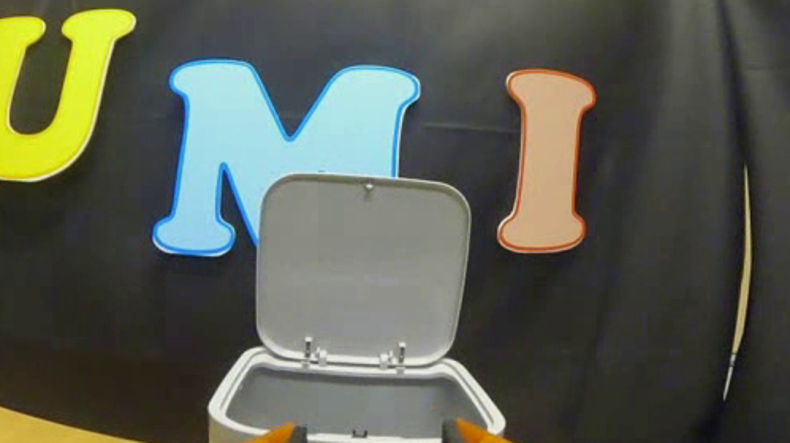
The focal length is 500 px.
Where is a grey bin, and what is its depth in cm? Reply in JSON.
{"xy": [350, 374], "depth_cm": 44.4}
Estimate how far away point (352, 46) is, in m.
0.661
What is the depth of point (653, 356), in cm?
70.4
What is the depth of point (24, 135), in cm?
60.0
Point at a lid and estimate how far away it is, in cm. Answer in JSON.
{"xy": [358, 234], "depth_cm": 43.4}
